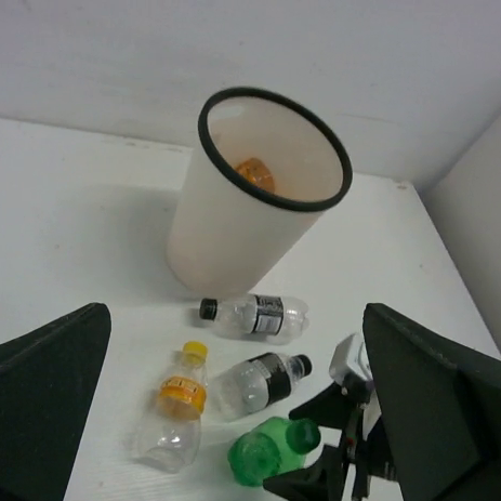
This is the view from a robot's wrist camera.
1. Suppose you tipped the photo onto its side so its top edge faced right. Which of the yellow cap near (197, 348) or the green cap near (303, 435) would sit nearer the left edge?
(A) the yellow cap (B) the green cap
B
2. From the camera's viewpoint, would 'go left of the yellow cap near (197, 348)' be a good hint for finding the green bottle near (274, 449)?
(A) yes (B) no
B
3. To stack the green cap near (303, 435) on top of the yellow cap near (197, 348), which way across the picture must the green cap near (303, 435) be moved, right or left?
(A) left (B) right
A
